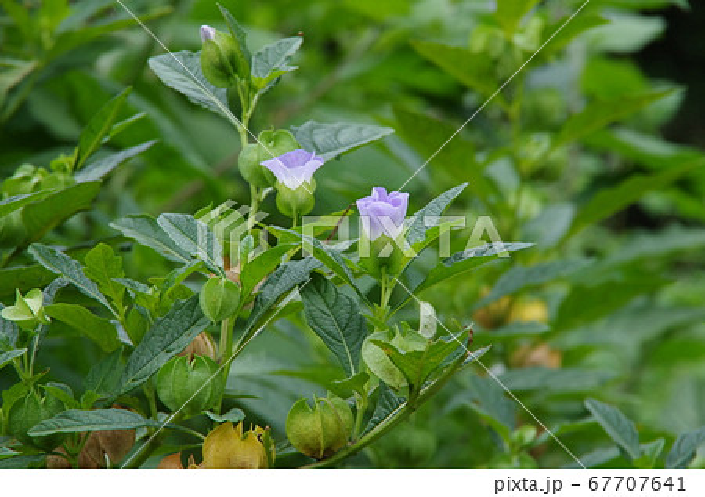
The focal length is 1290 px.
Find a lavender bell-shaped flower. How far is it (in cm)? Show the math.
Position in the image: (383, 232)
Endpoints: (381, 279), (384, 188)
Size in the image = √((384 − 381)² + (279 − 188)²) = 91 px
Actual size ≈ 3.8 cm
Distance from the camera = focal length × actual size / size in the image = 1290 × 3.8 / 91 = 53.9 cm
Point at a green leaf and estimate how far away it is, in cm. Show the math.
Position in the image: (91, 422)
Endpoints: (28, 431), (159, 422)
Size in the image = √((159 − 28)² + (431 − 422)²) = 131 px
Actual size ≈ 5.3 cm
Distance from the camera = focal length × actual size / size in the image = 1290 × 5.3 / 131 = 52.2 cm
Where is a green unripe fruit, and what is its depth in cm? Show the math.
Position in the image: (190, 384)
Endpoints: (157, 386), (223, 383)
Size in the image = √((223 − 157)² + (386 − 383)²) = 66 px
Actual size ≈ 2.7 cm
Distance from the camera = focal length × actual size / size in the image = 1290 × 2.7 / 66 = 52.8 cm
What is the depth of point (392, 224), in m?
0.54
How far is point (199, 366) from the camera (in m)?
0.54
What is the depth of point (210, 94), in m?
0.61
